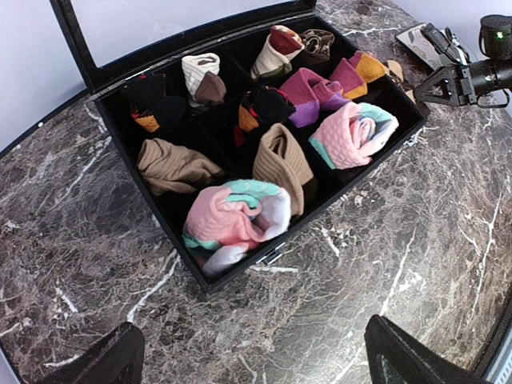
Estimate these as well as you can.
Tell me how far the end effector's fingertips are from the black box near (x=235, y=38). Approx. 34.1 centimeters.
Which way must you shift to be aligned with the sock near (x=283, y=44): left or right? Right.
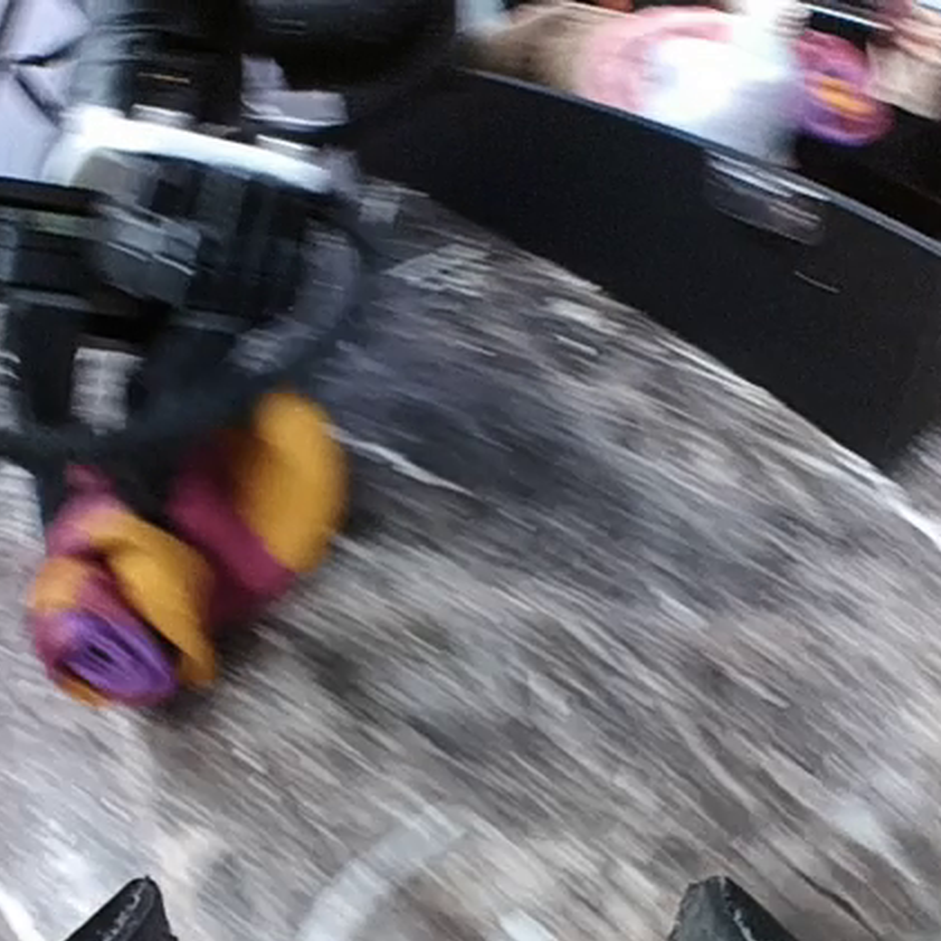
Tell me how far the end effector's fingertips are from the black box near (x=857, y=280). Approx. 18.6 centimeters.
